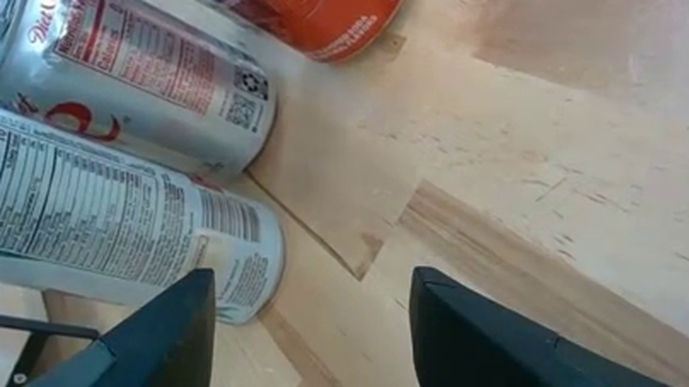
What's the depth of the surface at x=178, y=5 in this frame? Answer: 16.3 inches
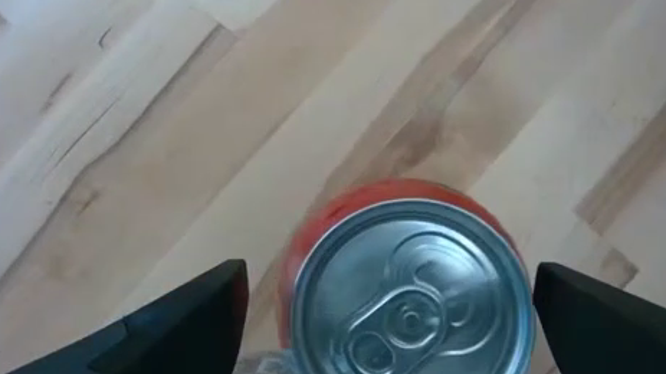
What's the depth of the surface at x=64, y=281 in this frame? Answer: 8.8 inches
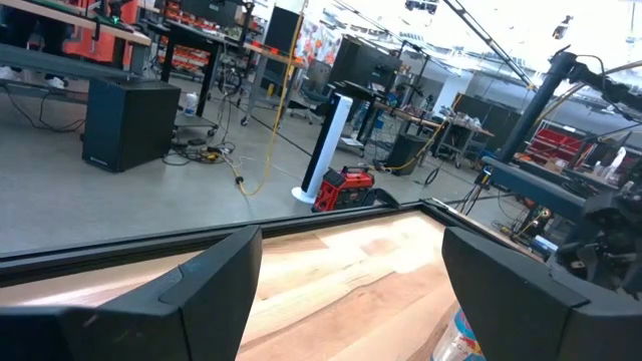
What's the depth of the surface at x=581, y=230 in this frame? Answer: 19.4 inches
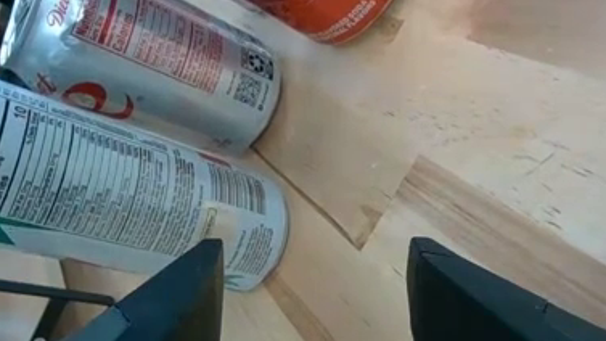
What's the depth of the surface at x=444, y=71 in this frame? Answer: 8.0 inches
